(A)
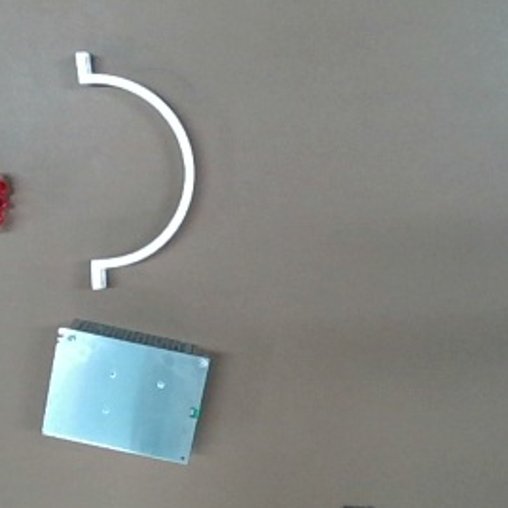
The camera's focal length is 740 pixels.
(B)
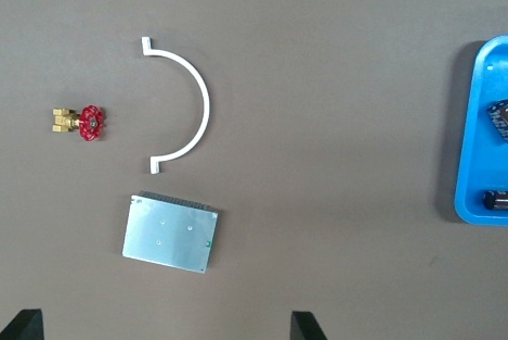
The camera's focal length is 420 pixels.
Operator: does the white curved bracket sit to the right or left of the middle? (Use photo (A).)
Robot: left
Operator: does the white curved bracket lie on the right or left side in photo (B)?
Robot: left
